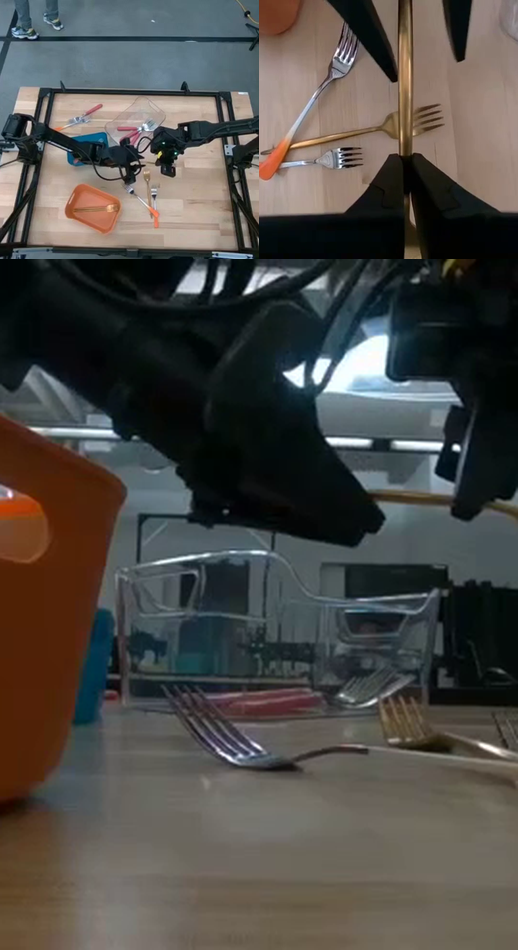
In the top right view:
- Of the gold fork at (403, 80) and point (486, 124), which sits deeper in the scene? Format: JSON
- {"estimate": "point (486, 124)"}
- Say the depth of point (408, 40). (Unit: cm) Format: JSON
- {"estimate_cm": 10.1}
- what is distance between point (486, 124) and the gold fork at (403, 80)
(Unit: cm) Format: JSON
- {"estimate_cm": 13.7}
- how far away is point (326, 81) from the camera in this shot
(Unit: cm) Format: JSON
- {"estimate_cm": 25.4}
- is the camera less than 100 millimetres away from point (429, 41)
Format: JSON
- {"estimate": false}
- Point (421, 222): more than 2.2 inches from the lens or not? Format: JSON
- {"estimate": true}
